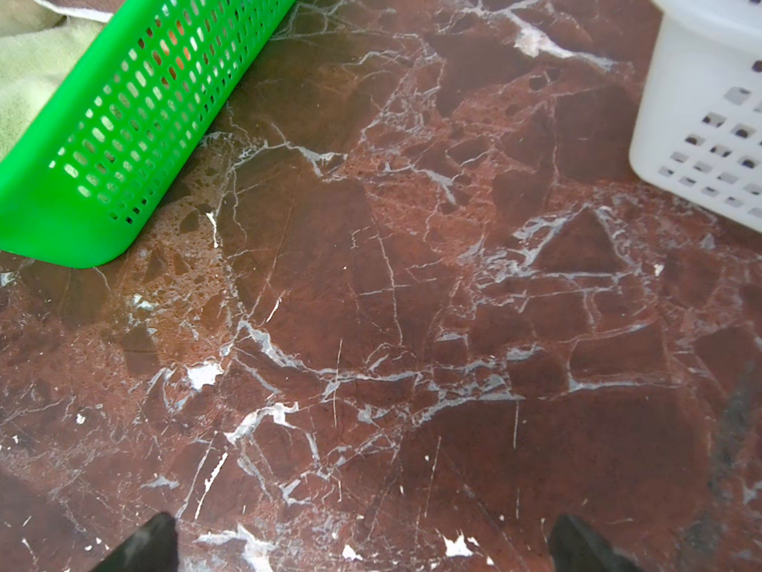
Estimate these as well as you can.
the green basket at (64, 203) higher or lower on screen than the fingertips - Higher.
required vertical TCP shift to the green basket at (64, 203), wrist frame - Up by 4.9 cm.
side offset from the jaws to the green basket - Left by 14.9 cm.
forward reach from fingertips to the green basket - 13.6 cm.
